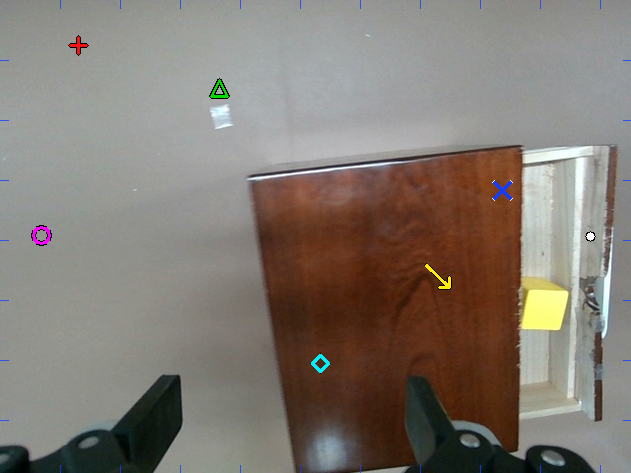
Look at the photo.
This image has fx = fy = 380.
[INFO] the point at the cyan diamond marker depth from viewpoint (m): 0.395
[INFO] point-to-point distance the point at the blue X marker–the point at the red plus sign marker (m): 0.557
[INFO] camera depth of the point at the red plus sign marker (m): 0.505
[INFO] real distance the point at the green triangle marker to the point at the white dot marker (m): 0.492
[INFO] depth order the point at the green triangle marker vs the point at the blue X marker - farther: point at the green triangle marker
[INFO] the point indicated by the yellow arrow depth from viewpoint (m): 0.380
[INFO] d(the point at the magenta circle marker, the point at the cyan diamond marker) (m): 0.465
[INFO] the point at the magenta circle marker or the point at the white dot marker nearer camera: point at the white dot marker
